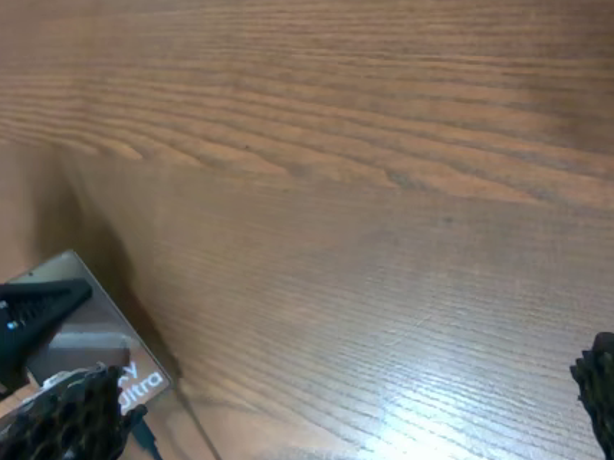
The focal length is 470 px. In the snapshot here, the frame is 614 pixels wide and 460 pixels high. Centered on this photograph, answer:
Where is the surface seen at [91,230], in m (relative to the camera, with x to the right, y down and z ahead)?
(-0.209, 0.000, 0.464)

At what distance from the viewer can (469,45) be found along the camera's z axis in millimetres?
297

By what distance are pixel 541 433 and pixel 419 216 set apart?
0.480 feet

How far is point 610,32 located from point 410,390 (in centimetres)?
24.8

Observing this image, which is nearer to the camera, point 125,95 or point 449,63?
point 449,63

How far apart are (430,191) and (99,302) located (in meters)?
0.28

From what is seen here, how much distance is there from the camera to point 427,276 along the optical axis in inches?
11.79

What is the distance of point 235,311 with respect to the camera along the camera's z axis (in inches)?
14.69

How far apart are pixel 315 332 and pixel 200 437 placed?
0.451ft

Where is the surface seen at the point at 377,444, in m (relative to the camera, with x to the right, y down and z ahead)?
(0.047, 0.142, 0.308)

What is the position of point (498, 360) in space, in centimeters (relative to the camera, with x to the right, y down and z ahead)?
(11.5, 7.8, 27.5)

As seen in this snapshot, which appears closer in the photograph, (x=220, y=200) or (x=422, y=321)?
(x=422, y=321)

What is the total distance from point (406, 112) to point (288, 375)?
206 millimetres

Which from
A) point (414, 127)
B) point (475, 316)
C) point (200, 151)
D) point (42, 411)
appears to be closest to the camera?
point (42, 411)

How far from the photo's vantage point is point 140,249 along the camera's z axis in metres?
0.43

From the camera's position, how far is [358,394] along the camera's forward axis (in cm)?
31.7

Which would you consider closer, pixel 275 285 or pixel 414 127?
pixel 414 127

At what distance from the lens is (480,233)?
0.935ft

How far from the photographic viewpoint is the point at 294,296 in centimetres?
34.7

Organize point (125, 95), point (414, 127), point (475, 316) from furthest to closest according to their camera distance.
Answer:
point (125, 95), point (414, 127), point (475, 316)

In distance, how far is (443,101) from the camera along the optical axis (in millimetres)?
303

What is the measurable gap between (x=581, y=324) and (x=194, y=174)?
309 mm

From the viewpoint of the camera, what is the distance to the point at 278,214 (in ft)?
1.18
